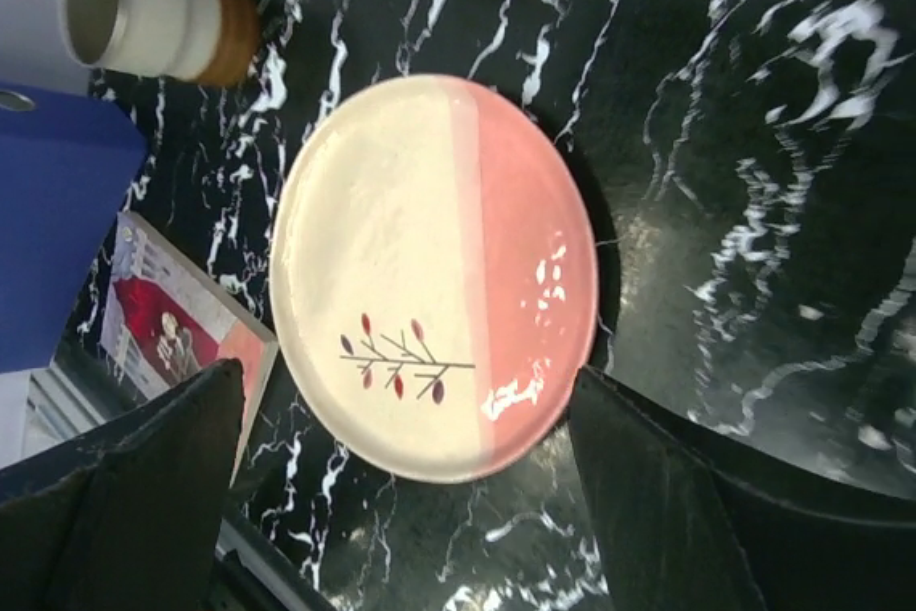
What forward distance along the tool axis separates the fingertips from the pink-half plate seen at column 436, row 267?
Ignoring sideways offset, the pink-half plate seen at column 436, row 267 is ahead of the fingertips along the approach axis by 14.2 centimetres.

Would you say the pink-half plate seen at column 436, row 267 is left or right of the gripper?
In the photo, the pink-half plate seen at column 436, row 267 is found to the right of the gripper.

